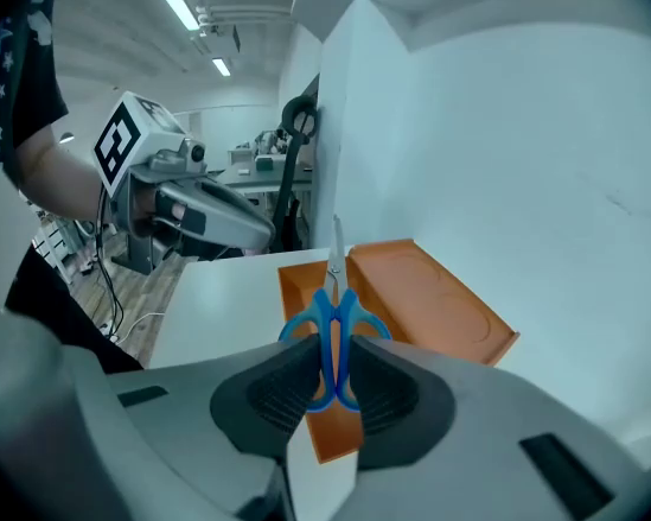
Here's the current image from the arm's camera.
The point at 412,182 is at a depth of 0.507 metres.
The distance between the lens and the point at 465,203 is 0.352 metres.
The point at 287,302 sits 0.240 metres from the camera.
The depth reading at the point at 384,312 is 0.230 metres.
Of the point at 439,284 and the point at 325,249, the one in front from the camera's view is the point at 439,284.
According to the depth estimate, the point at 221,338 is 0.237 metres from the camera.
